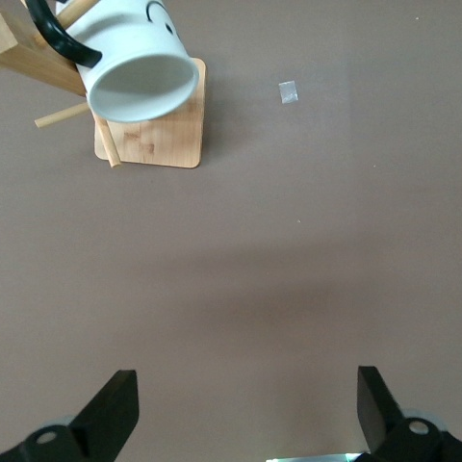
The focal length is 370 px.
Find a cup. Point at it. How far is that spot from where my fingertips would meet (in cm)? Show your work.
Where the fingertips would meet: pixel (250, 376), depth ≈ 16.4 cm
Cup: pixel (130, 38), depth ≈ 26.2 cm
Forward = object depth - fingertip depth = 26.2 - 16.4 = 9.8 cm
Right of the fingertips ≈ -9.1 cm
Down from the fingertips ≈ -20.2 cm
Straight-line distance = √(forward² + right² + down²) = √(9.8² + (-9.1)² + (-20.2)²) = 24.2 cm
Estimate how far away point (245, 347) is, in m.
0.64
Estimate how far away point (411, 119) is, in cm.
57.2
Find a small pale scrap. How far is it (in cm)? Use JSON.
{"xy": [288, 87], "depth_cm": 56.1}
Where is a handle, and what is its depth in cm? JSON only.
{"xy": [53, 33], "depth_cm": 23.7}
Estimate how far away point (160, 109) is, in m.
0.34
